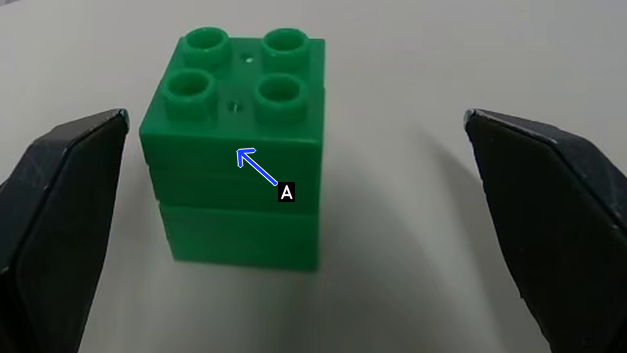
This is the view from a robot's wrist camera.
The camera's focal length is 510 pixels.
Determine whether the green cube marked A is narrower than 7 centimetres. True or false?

True.

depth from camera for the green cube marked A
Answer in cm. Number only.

8.3

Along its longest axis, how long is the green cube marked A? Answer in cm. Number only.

4.6

